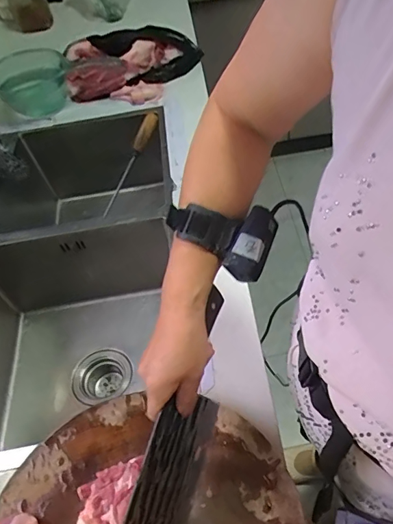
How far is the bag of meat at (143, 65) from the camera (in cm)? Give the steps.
Edge pixels: (67, 77), (202, 57)
Physical span ≈ 32.7 cm
Apparent span = √((202 - 67)² + (77 - 57)²) = 136 px
Focal length ≈ 430 px
Depth = focal length × physical span / apparent span = 430 × 32.7 / 136 = 103.4 cm
